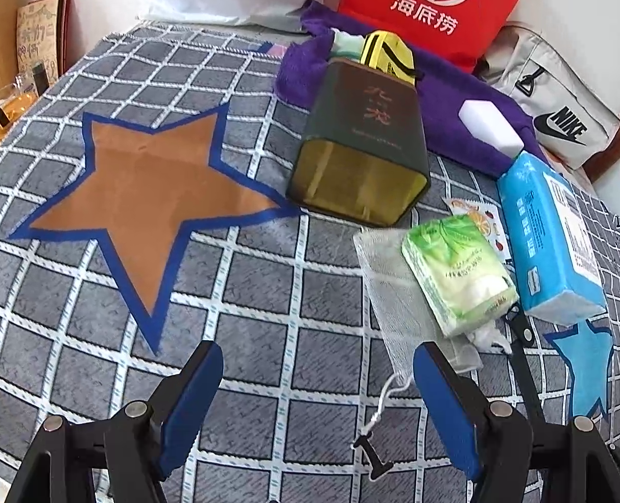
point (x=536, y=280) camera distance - 213 millimeters
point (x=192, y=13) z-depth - 298 millimeters
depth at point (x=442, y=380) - 84 millimeters
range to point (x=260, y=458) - 129 millimeters
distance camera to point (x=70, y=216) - 159 millimeters
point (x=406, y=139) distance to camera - 180 millimeters
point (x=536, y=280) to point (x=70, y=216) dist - 351 millimeters
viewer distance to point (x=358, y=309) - 182 millimeters
